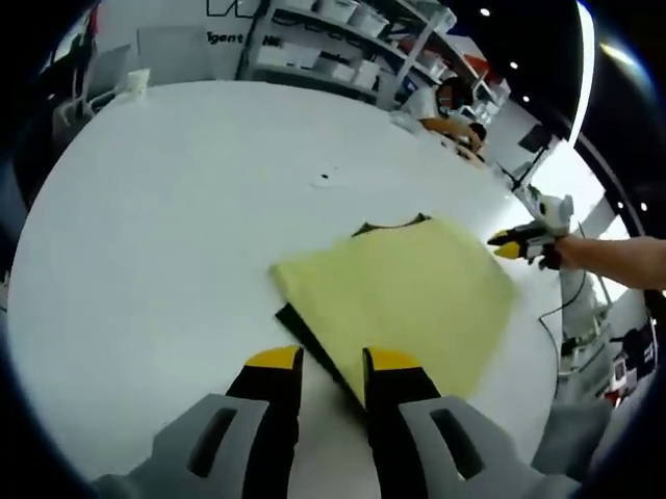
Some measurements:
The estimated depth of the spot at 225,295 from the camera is 15.2 centimeters.
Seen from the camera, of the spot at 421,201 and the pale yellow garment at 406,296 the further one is the spot at 421,201.
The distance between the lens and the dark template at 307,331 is 15.9 centimeters.
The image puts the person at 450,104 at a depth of 110.8 centimeters.
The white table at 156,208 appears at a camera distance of 16.6 centimeters.
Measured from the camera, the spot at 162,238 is 15.3 centimeters away.
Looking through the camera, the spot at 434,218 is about 35.3 centimeters away.
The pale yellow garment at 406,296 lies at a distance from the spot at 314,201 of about 15.2 centimeters.
